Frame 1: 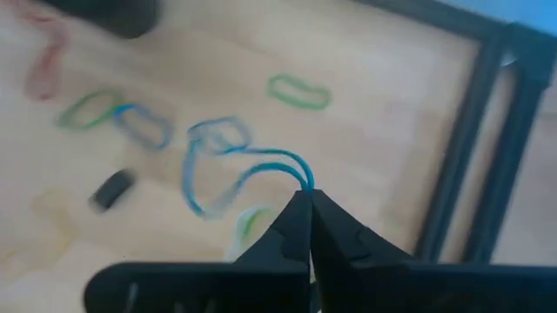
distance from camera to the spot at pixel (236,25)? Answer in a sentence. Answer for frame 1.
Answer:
It's roughly 0.340 metres from the lens.
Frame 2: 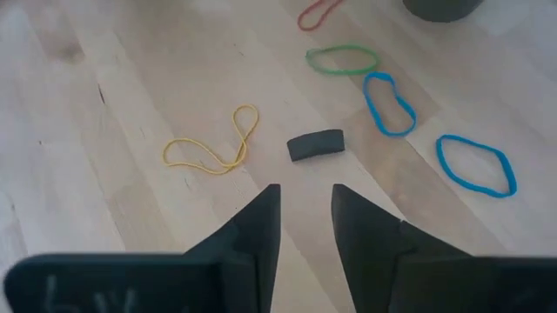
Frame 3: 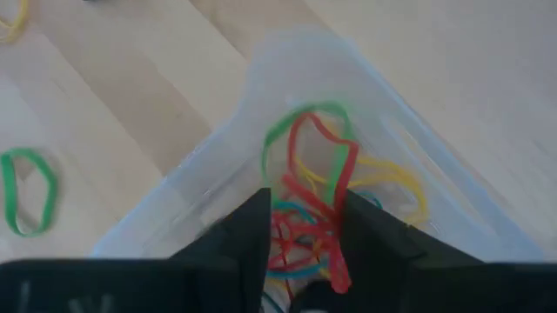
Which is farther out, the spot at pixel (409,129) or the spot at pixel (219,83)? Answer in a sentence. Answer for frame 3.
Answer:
The spot at pixel (219,83) is more distant.
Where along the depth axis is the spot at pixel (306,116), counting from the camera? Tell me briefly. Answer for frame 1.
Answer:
Around 0.336 metres.
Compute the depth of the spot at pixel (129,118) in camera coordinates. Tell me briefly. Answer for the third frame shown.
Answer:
Maybe 0.194 metres.
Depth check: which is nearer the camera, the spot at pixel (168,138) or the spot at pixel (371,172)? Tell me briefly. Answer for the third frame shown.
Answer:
The spot at pixel (371,172), by the look of it.
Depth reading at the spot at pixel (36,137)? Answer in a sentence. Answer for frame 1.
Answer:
It's about 0.336 metres away.
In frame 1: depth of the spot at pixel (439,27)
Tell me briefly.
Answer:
Estimated at 0.339 metres.
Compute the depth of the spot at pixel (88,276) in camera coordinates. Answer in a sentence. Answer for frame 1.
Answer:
I'd estimate 0.330 metres.
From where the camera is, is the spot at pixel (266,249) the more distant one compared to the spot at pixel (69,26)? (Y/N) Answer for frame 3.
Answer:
N
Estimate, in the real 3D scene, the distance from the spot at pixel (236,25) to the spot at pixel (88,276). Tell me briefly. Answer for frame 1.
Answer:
Roughly 0.345 metres in a straight line.
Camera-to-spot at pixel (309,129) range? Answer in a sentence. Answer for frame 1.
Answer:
It's 0.335 metres away.
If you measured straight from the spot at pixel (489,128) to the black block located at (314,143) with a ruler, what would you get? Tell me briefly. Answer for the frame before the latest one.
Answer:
~0.161 metres
